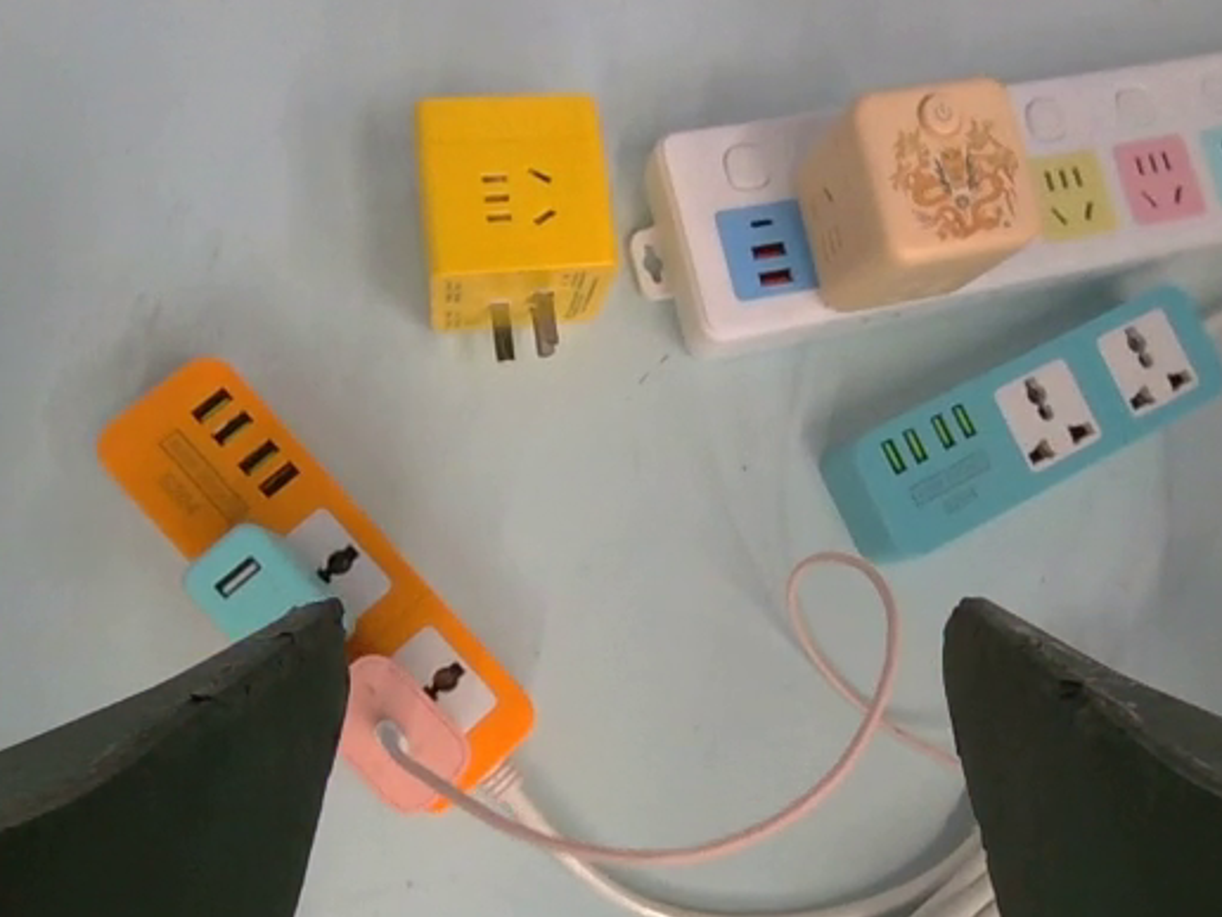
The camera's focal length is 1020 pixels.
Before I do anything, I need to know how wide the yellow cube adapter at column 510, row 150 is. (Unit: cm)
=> Roughly 5.7 cm.
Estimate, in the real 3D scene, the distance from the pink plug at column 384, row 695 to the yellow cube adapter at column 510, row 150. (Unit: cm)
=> approx 17.0 cm
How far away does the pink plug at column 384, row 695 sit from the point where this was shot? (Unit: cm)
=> Close to 27.5 cm.
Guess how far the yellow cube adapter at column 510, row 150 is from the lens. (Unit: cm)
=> Approximately 31.8 cm.
